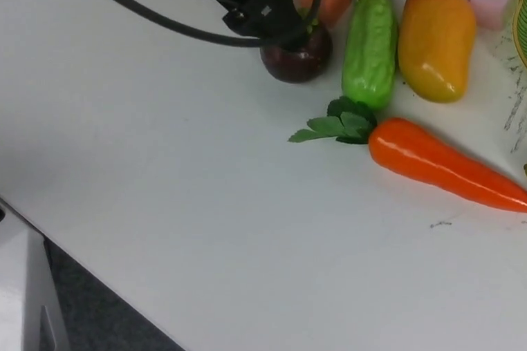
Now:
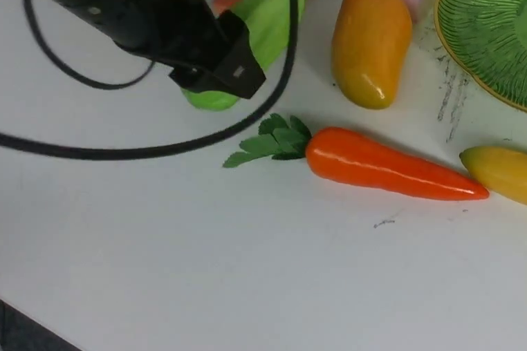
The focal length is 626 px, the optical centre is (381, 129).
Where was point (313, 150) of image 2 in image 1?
[376, 138]
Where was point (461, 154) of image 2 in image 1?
[526, 165]
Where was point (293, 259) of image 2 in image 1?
[347, 248]
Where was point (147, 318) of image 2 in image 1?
[202, 286]
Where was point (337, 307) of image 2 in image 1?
[386, 300]
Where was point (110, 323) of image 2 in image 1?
[166, 286]
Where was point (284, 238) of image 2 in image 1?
[340, 226]
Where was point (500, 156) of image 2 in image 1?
out of view
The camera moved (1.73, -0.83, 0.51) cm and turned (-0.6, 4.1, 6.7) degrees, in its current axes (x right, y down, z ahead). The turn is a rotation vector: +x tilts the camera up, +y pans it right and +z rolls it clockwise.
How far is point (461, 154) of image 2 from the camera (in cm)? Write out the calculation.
Match in image 1: (526, 165)
Lens distortion: small
Without the rotation = (526, 165) rotated by (0.6, -4.1, -6.7) degrees = (482, 144)
Disparity in x = 482 - 461 = 21 px
Pixels from centre = 482 - 381 = 101 px
Depth = (focal length * move right - pixels from centre * move ahead) / disparity = (626 * 1.73 - 101 * 0.51) / 21 = (1082.98 - 51.51) / 21 = 1031.47 / 21 = 49.1 cm
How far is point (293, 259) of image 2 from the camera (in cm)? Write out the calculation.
Match in image 1: (347, 248)
Lens distortion: small
Without the rotation = (347, 248) rotated by (0.6, -4.1, -6.7) degrees = (316, 248)
Disparity in x = 316 - 293 = 23 px
Pixels from centre = 316 - 381 = -65 px
Depth = (focal length * move right - pixels from centre * move ahead) / disparity = (626 * 1.73 - (-65) * 0.51) / 23 = (1082.98 - (-33.15)) / 23 = 1116.13 / 23 = 48.5 cm
